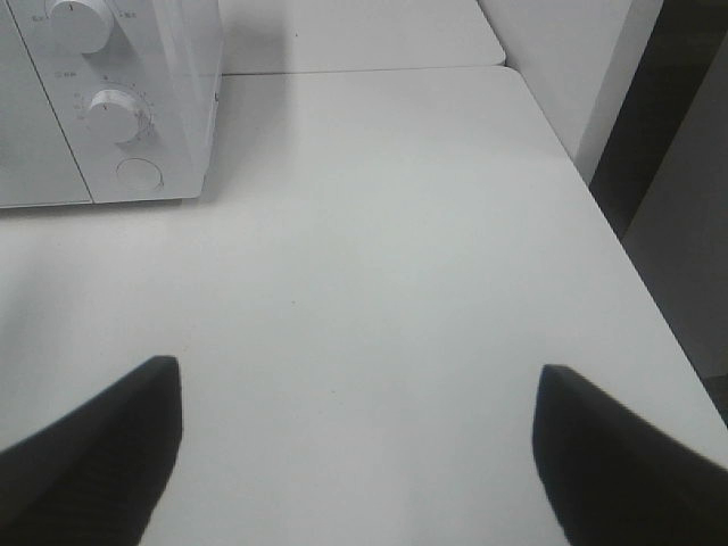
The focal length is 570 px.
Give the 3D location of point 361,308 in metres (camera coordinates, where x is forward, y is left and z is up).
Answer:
(0.435, 0.003, -0.043)

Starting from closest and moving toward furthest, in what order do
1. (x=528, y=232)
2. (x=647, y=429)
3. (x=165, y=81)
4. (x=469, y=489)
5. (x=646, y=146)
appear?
(x=647, y=429), (x=469, y=489), (x=165, y=81), (x=528, y=232), (x=646, y=146)

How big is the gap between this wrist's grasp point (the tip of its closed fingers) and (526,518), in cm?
25.8

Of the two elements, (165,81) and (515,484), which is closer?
(515,484)

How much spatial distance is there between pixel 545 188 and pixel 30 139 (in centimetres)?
44.2

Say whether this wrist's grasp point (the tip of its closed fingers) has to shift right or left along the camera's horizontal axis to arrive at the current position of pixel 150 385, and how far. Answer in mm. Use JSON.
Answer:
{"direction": "left", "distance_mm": 38}

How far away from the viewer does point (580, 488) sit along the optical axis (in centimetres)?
10.2

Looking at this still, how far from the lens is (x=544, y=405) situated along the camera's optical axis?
0.12 m

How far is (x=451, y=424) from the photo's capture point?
369 mm

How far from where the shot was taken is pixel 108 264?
0.47 metres

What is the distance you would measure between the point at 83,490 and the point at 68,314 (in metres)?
0.40

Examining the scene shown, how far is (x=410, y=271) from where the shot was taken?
463 mm

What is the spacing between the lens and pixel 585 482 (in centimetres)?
10.0

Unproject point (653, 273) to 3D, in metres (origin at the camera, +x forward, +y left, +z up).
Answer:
(1.217, -0.612, -0.044)

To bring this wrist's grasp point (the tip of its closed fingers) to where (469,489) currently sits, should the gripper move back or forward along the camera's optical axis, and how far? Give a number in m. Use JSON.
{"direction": "forward", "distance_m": 0.219}

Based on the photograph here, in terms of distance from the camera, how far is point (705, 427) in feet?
1.22

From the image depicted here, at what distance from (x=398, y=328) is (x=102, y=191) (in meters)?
0.28

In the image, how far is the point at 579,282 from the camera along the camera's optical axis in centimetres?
45.7

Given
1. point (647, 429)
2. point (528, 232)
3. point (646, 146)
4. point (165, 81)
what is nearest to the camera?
point (647, 429)

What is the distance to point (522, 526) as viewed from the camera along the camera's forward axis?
32.6 centimetres

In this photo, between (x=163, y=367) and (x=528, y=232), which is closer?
(x=163, y=367)

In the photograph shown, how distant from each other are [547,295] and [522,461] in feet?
0.47

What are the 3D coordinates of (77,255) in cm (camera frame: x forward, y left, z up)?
(47.2, 23.6, -0.2)

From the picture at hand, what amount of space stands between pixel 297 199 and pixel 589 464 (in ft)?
1.46

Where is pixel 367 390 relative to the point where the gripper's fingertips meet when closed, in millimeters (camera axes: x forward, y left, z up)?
(265, -2, -62)

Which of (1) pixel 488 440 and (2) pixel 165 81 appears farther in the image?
(2) pixel 165 81

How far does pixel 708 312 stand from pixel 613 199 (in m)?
0.29
